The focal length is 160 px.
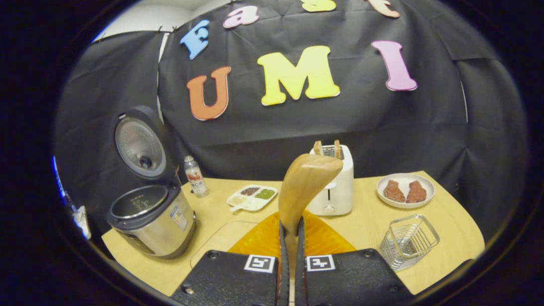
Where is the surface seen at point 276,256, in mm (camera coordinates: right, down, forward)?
(1, 66, 72)

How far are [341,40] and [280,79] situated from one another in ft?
1.21

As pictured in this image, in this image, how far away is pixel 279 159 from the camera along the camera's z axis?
72.2 cm

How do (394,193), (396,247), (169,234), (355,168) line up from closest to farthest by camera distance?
1. (396,247)
2. (169,234)
3. (394,193)
4. (355,168)

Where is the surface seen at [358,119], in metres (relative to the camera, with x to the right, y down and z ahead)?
(0.350, -0.155, 0.568)

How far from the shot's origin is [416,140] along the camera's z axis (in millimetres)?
498

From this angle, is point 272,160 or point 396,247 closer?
point 396,247

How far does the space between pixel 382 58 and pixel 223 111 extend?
0.81 meters

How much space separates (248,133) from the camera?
737mm

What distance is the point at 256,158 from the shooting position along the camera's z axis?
0.76 metres

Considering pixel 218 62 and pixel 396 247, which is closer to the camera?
pixel 396 247

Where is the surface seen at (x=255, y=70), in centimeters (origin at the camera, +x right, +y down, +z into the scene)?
(-8.9, -44.2, 65.9)

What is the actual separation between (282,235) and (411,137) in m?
0.75

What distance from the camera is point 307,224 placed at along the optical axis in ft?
0.35

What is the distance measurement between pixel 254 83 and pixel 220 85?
7.61 inches

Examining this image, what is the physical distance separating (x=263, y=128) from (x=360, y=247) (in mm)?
626

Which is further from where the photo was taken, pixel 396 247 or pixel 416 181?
pixel 416 181

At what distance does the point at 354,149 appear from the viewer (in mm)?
606

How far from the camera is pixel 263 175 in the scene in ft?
2.52

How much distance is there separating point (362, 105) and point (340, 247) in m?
0.64

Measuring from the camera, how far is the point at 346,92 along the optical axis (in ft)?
1.84

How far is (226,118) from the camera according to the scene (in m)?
0.75

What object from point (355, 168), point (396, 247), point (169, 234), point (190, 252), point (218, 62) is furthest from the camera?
point (218, 62)
